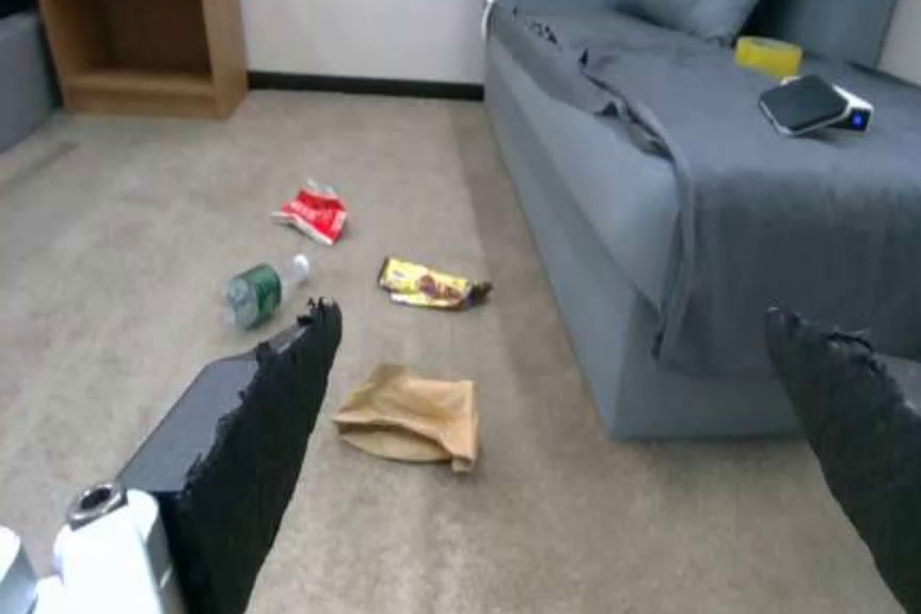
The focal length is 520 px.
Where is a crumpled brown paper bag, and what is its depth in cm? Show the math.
Pixel: (409, 416)
Edges: (344, 402), (478, 430)
Apparent span = sqrt((478 - 344)^2 + (430 - 402)^2) = 137 px
Real span ≈ 17.7 cm
Depth = focal length * real span / apparent span = 520 * 17.7 / 137 = 67.2 cm
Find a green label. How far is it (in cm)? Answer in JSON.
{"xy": [259, 292], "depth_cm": 79.3}
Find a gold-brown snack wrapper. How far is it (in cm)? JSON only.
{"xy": [430, 285], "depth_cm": 93.1}
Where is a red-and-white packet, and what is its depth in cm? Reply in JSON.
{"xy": [313, 211], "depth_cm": 109.8}
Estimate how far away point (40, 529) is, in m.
0.54
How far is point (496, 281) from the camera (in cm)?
100.6
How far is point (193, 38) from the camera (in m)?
1.64
